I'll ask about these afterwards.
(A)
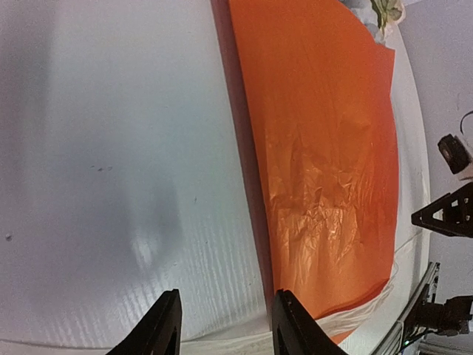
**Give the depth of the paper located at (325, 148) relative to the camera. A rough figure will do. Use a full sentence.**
The camera depth at the paper located at (325, 148) is 168 mm.

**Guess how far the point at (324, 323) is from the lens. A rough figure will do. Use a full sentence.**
In this image, the depth of the point at (324, 323) is roughly 221 mm.

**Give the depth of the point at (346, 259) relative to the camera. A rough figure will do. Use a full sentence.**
Measured from the camera, the point at (346, 259) is 181 mm away.

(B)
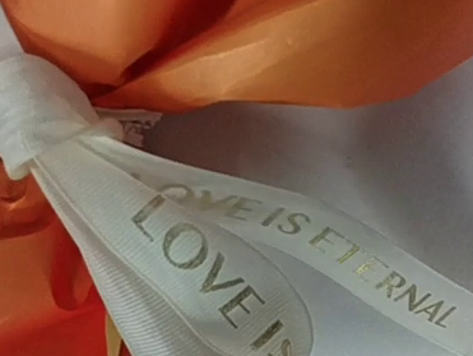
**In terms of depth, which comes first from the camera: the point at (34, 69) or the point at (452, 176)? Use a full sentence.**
Comparing how far the point at (34, 69) and the point at (452, 176) are from the camera, the nearer is the point at (34, 69).

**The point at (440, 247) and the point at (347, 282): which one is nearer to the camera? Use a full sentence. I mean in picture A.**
In the comparison between the point at (440, 247) and the point at (347, 282), the closer to the camera is the point at (347, 282).

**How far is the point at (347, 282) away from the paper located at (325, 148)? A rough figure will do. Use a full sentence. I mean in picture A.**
The estimated distance from the paper located at (325, 148) to the point at (347, 282) is 118 mm.

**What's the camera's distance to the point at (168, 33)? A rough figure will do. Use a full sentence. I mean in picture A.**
The camera is separated from the point at (168, 33) by 145 mm.

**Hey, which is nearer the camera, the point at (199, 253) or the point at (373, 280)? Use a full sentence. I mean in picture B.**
Of the point at (199, 253) and the point at (373, 280), the lower depth value goes to the point at (199, 253).

